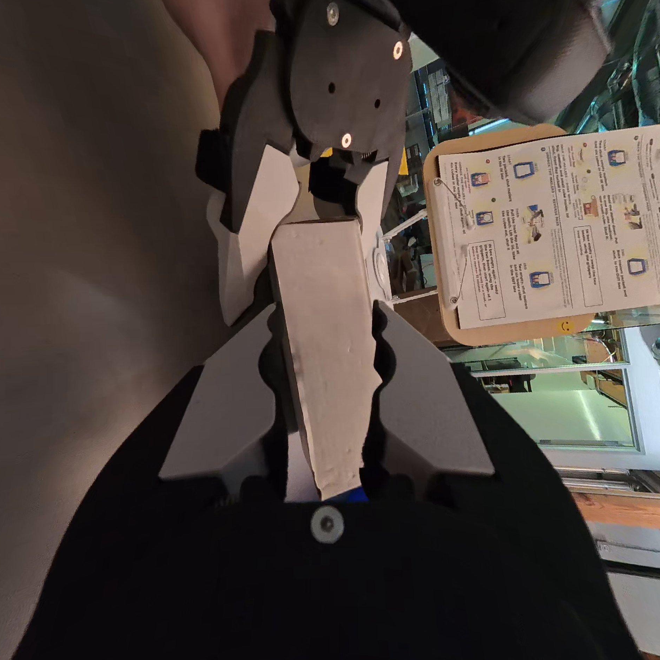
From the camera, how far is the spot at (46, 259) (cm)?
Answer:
11.7
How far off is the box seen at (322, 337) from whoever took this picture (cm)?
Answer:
15.3
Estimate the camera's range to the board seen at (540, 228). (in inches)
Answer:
17.5
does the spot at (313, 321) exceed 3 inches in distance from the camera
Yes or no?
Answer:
yes
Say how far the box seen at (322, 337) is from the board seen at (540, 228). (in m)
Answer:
0.476
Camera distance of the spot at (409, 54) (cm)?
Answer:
13.1
